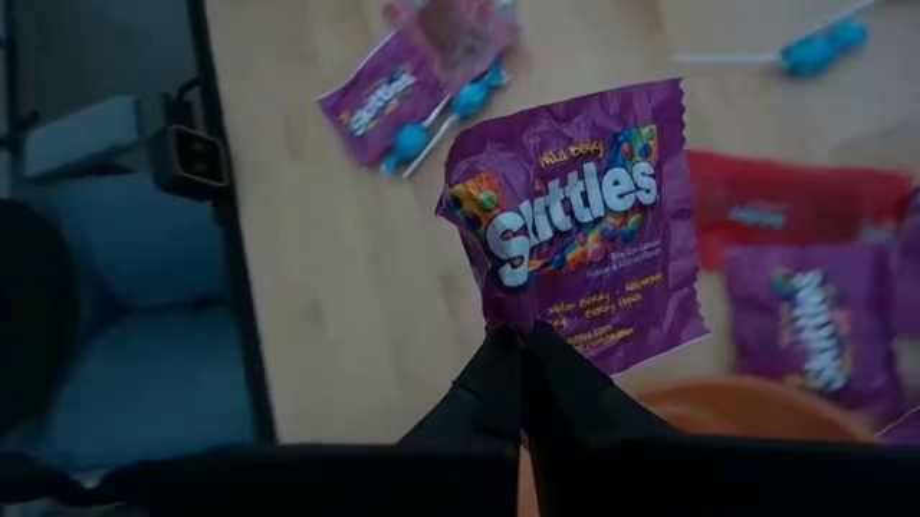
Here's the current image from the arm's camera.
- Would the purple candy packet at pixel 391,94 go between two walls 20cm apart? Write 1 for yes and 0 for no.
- 1
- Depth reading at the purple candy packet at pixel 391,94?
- 32.7cm
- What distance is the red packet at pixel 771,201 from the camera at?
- 24.4cm
